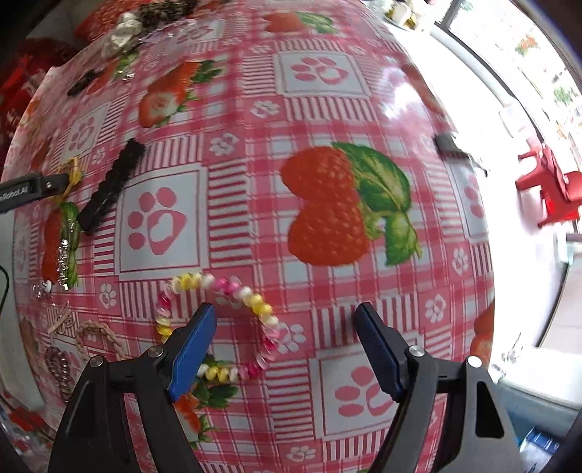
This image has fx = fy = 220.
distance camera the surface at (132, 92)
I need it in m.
0.148 m, roughly.
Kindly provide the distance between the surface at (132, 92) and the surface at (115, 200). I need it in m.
0.130 m or so.
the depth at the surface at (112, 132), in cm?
Looks like 14.1 cm.
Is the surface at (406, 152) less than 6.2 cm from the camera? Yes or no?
No
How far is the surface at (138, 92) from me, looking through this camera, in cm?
About 14.8 cm.
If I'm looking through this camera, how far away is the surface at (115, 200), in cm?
Its depth is about 13.0 cm.
